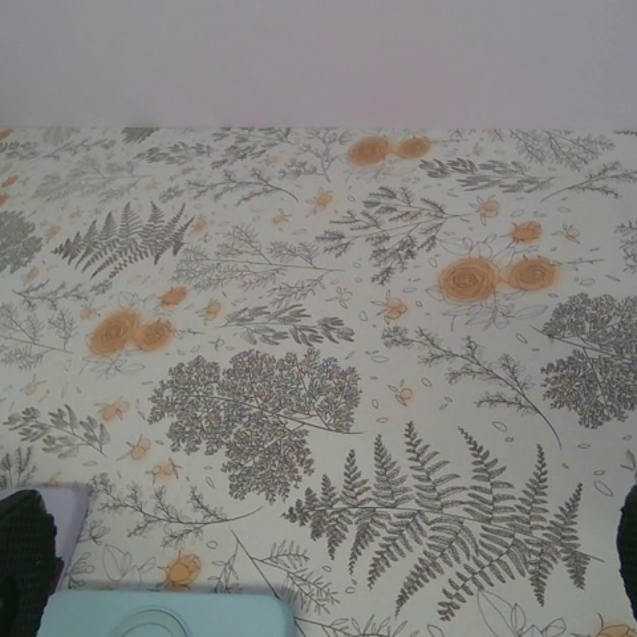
Before approaching the blue case seen at column 129, row 604, the arm must first move 114 millimeters to the left and 197 millimeters down.
Depth-wise, along the approach, the blue case seen at column 129, row 604 lies in front of the fingers by 137 millimeters.
